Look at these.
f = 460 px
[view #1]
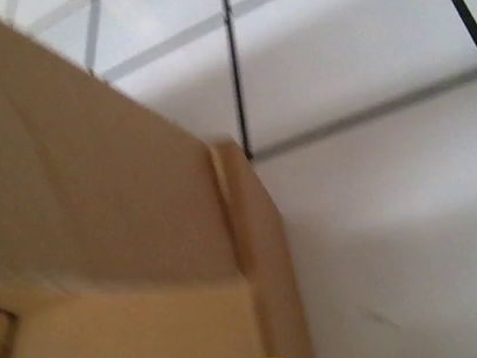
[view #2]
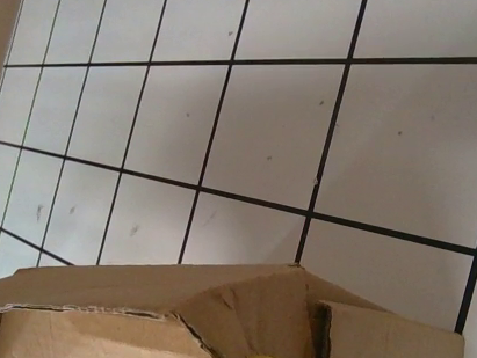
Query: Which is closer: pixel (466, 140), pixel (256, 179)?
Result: Pixel (466, 140).
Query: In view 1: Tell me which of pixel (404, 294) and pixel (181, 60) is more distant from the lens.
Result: Pixel (181, 60).
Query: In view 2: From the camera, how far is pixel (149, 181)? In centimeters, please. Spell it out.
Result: Thirty-nine centimetres.
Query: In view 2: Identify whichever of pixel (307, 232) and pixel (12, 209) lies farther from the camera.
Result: Pixel (12, 209).
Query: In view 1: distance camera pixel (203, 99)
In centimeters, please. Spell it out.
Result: Twenty-three centimetres.
